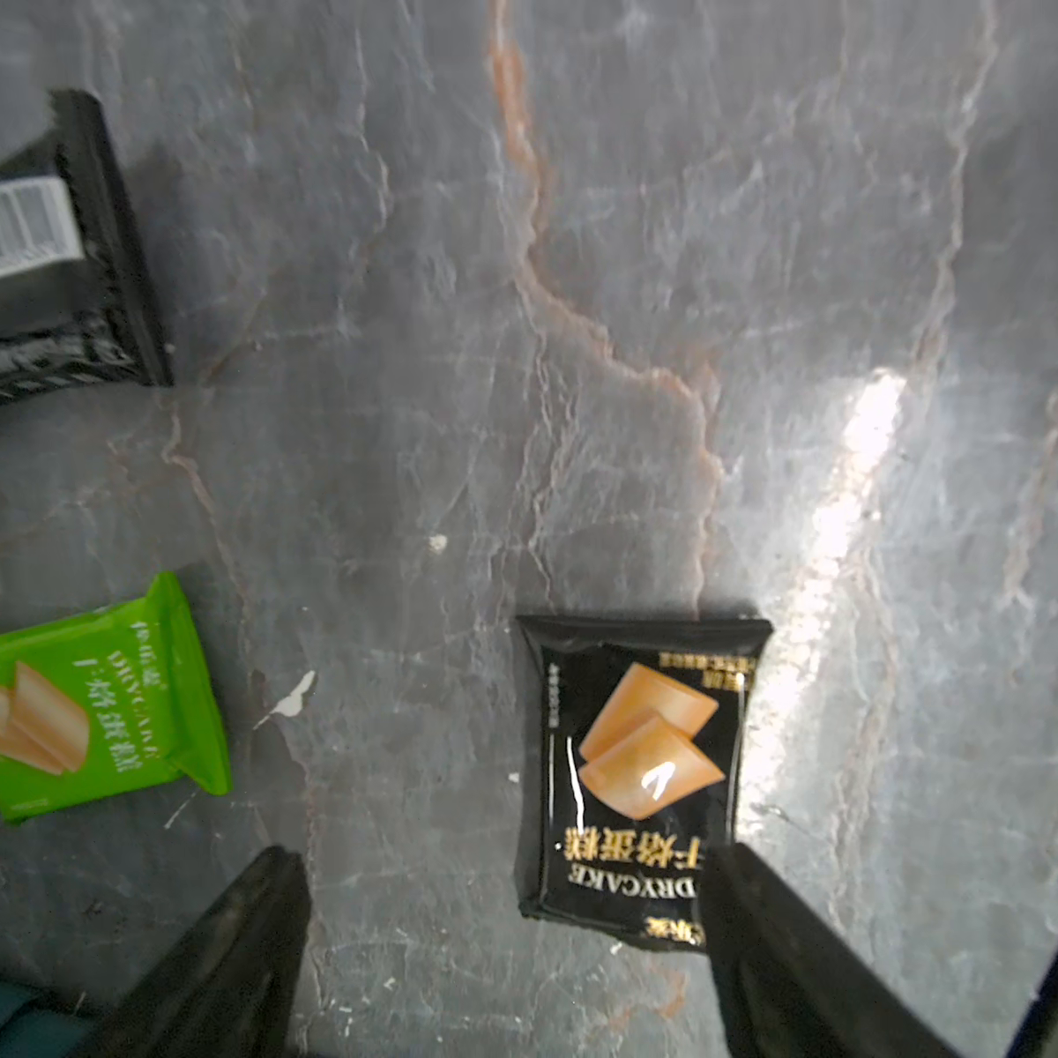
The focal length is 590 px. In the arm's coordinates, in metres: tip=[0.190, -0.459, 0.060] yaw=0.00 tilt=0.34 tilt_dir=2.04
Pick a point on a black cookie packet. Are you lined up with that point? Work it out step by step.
Black cookie packet: at (641, 778)
Spot straight below the gripper: (534, 721)
Error right in the image: about 0.025 m
Error up in the image: about -0.003 m
Image right, in the arm's axes = (cos(yaw), sin(yaw)) = (cos(0.00), sin(0.00)) = (1.000, 0.000)
Image up, in the arm's axes = (-sin(yaw), cos(yaw)) = (0.000, 1.000)
Move = error right * image right + error up * image up = 0.025 * (1.000, 0.000) + (-0.003) * (0.000, 1.000) = (0.025, -0.003) m
New position = tip + move = (0.190, -0.459) + (0.025, -0.003) = (0.215, -0.462) m
Distance to move = sqrt(0.025^2 + (-0.003)^2) = 0.025 m
Lined up (within 0.02 m)? 0.025 >= 0.02, so no
